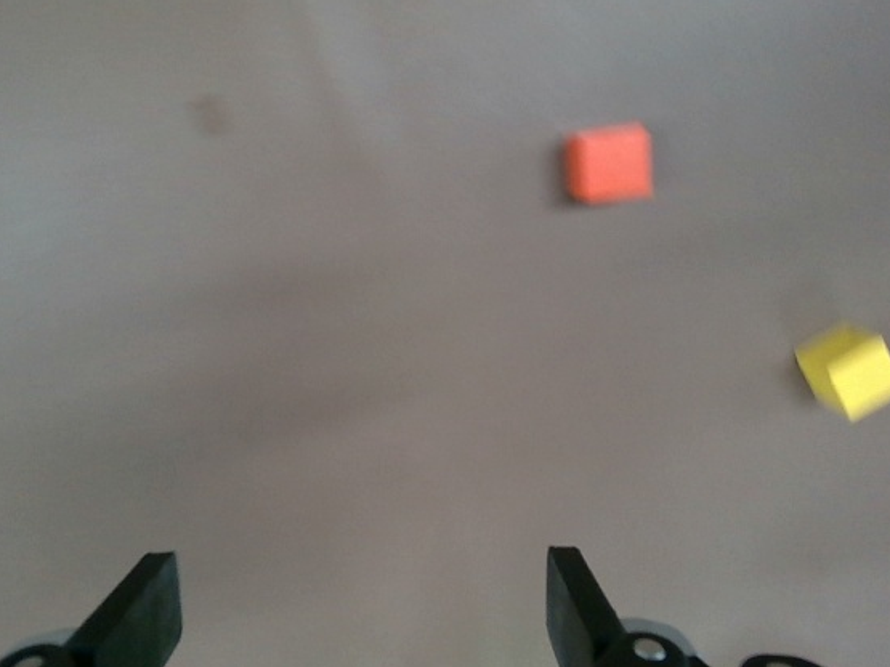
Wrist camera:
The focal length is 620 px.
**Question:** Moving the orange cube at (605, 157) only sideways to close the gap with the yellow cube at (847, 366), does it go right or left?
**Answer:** right

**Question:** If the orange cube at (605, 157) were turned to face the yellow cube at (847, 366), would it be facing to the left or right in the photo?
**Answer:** right

